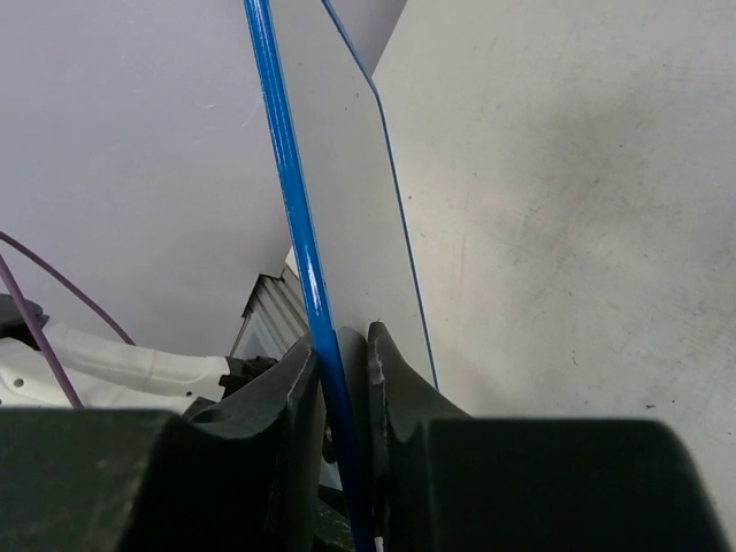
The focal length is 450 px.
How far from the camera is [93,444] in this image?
34mm

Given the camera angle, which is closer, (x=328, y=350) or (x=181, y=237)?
(x=328, y=350)

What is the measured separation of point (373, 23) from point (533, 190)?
1.614ft

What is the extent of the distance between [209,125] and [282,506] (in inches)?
29.51

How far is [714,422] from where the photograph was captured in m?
0.284

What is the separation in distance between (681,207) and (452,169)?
0.260 m

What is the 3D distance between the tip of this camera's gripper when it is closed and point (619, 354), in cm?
27.6

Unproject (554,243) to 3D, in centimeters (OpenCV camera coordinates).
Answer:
(16.9, -3.6, 40.7)

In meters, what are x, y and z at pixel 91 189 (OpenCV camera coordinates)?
(-0.420, -0.142, 0.677)

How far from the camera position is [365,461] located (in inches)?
4.30

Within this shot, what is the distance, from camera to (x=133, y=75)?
641 millimetres

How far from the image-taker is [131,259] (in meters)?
0.747

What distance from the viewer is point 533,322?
403mm

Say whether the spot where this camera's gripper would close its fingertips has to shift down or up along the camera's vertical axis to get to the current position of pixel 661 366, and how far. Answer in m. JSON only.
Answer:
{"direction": "down", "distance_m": 0.042}

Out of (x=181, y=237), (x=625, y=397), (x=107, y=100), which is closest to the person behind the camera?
(x=625, y=397)

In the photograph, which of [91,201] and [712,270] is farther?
[91,201]

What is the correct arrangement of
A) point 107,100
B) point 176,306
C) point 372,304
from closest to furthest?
point 372,304
point 107,100
point 176,306

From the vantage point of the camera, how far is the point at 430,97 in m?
0.612

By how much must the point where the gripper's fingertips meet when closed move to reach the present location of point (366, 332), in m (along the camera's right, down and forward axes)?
(0.006, 0.000, -0.004)

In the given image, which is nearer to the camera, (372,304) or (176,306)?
(372,304)

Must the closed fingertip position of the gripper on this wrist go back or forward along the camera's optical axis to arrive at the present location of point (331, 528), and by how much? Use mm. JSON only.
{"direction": "forward", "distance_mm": 101}

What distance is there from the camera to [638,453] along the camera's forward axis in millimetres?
34

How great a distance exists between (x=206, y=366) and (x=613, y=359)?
41.9 cm

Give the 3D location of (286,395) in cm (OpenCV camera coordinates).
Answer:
(-1.6, 2.2, 8.8)

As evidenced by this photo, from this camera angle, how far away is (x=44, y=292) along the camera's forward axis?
711 millimetres

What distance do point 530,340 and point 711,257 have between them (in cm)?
14.8

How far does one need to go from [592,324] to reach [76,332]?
49.7 cm
